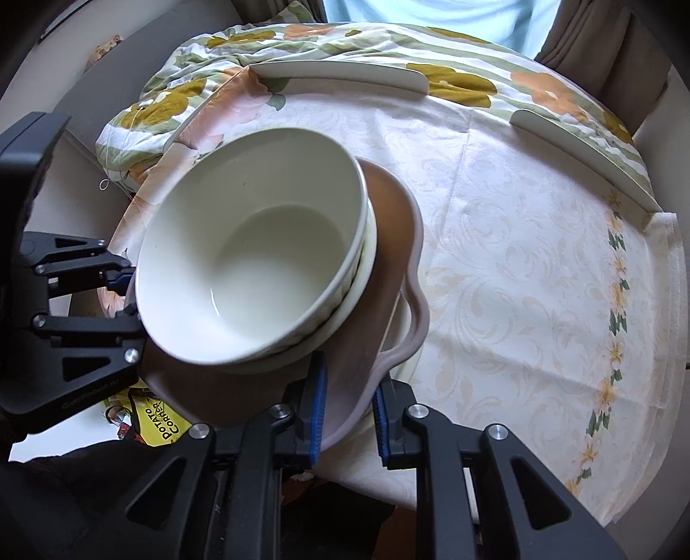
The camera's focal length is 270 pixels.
Out of point (156, 146) and point (217, 294), the one further from the camera is point (156, 146).
Between point (498, 145) and point (537, 402), the nearer to the camera turns out to be point (537, 402).
The scene depth at point (325, 221) is 5 in.
distance from point (279, 80) to point (325, 221) is roughly 13 in
In the real scene, point (498, 145) and point (476, 398) are separated by 10 in, point to point.
The distance from the camera to point (279, 80) is 11 in.
Measured in 3D, the distance from point (156, 146) to point (537, 402) is 35 in.
From where the picture was taken, point (476, 398) is about 6 in away.
